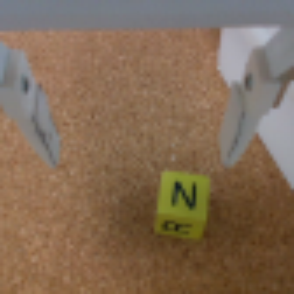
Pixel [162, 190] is 32 millimetres above the table.
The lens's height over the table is 258 millimetres.
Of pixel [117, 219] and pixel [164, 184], pixel [164, 184] is higher.
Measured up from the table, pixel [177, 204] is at 32 millimetres.
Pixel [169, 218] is 26 millimetres above the table.
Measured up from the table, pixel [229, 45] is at 40 millimetres.
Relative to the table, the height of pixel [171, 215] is 31 millimetres.
